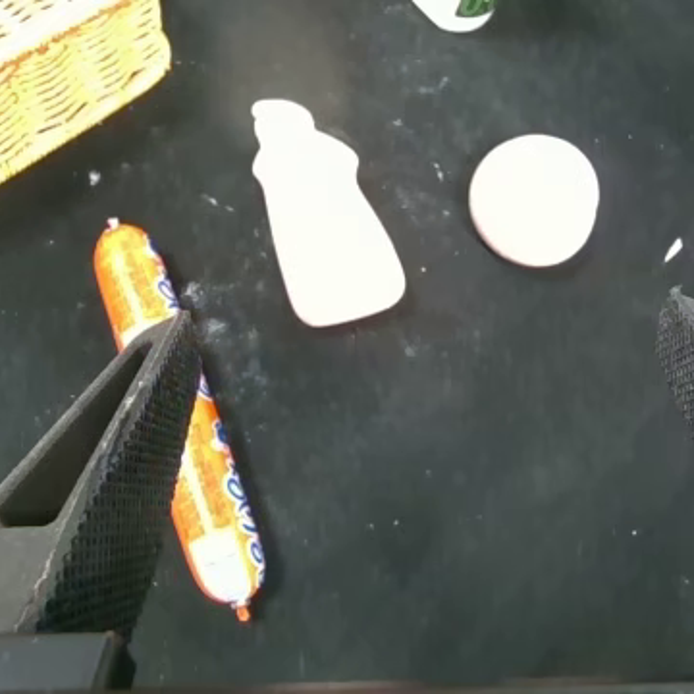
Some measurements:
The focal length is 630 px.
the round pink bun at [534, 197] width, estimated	6.7 cm
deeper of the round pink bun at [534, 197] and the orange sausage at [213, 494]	The round pink bun
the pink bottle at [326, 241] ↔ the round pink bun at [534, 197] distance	11.2 cm
